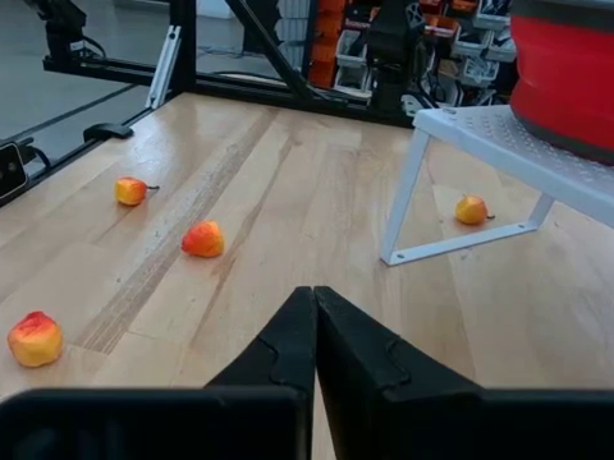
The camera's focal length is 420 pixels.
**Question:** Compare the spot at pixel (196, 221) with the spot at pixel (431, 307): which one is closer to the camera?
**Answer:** spot at pixel (431, 307)

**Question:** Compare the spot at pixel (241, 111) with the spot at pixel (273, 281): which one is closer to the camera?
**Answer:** spot at pixel (273, 281)

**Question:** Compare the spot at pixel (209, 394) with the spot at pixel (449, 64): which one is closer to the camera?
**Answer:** spot at pixel (209, 394)

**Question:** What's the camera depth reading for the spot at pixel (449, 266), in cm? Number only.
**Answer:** 38.8

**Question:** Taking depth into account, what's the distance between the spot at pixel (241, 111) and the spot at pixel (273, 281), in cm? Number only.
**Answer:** 43.6

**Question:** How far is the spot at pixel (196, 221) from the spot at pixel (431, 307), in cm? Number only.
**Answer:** 22.3

